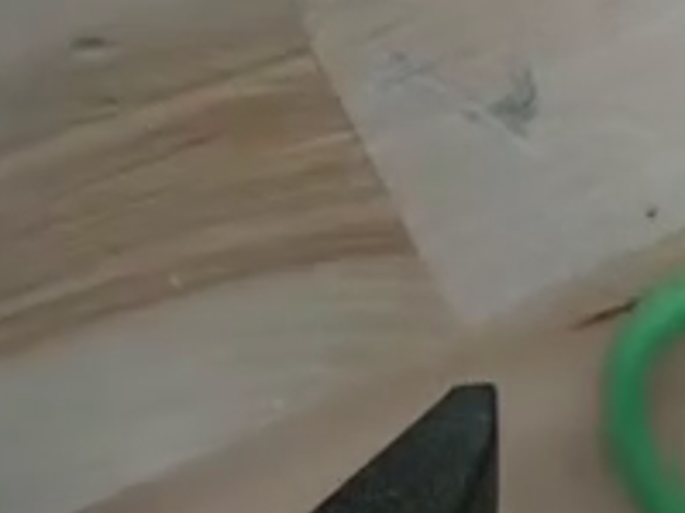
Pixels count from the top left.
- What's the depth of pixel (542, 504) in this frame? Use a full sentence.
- The camera is separated from pixel (542, 504) by 11.8 cm.
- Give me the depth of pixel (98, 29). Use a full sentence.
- The camera is separated from pixel (98, 29) by 10.5 cm.
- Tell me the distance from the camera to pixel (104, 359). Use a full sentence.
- The distance from the camera to pixel (104, 359) comes out to 11.5 cm.
